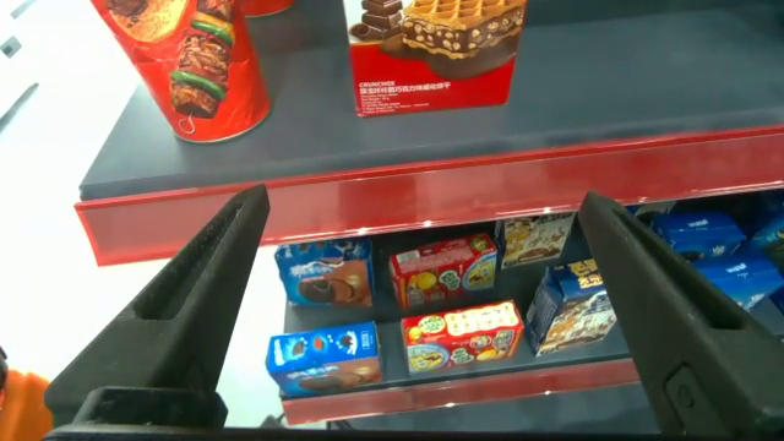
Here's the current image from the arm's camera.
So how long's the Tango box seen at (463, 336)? About 14.4 cm, I think.
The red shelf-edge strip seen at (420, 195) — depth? Looks like 23.7 cm.
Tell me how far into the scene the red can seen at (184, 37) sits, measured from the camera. Around 20.8 cm.
